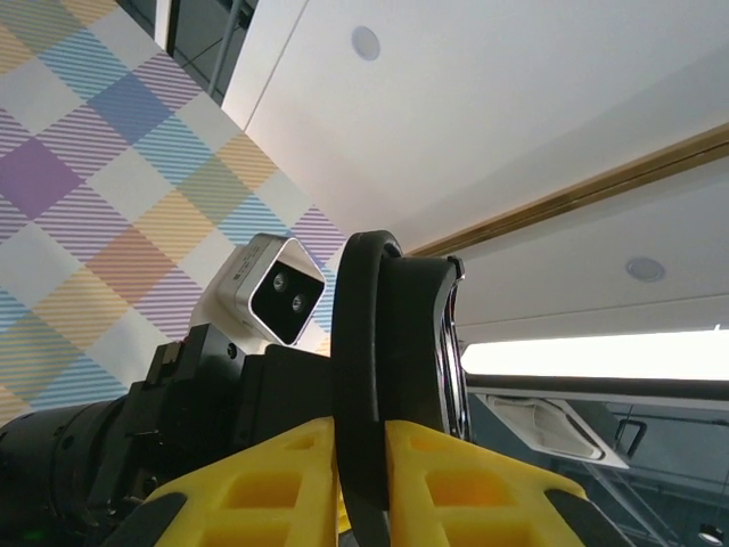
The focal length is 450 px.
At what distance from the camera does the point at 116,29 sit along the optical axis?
0.71 m

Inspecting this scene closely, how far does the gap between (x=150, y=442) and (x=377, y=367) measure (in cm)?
9.4

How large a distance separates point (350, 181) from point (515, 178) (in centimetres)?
92.7

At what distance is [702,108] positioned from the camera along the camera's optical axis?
124.3 cm

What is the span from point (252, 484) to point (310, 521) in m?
0.02

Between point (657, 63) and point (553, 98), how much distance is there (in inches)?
11.86

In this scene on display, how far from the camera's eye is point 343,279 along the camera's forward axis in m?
0.10

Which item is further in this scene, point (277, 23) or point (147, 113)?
point (277, 23)

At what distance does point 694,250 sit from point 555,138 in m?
0.69

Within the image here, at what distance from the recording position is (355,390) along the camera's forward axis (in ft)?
0.30

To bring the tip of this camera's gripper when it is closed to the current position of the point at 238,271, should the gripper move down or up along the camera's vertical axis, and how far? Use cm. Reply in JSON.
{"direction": "up", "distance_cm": 3.7}

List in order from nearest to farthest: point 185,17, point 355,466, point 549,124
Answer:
1. point 355,466
2. point 549,124
3. point 185,17

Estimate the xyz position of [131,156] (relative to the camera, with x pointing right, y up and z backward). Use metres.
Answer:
(-0.352, 0.184, -0.690)

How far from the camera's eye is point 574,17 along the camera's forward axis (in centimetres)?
120.5

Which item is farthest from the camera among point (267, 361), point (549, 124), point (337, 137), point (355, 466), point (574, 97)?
point (337, 137)

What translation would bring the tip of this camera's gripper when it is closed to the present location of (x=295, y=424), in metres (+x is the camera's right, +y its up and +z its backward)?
(-0.021, -0.014, -0.055)

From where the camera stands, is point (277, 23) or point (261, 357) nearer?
point (261, 357)

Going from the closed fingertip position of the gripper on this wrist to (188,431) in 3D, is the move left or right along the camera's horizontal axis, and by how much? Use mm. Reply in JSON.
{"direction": "left", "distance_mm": 60}

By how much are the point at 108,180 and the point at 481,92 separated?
1295 millimetres

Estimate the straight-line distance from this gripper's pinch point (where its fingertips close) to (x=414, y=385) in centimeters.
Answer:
1.7

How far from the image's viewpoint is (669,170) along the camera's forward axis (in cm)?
145.7

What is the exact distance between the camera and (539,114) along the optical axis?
1513 mm

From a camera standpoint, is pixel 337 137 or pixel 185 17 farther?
pixel 185 17

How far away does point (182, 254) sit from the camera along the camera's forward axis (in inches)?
27.59

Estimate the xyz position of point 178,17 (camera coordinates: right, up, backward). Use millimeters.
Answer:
(-968, 1386, -2386)

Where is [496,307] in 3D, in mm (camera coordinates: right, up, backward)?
(835, -194, -2707)

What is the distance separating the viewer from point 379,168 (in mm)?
2210
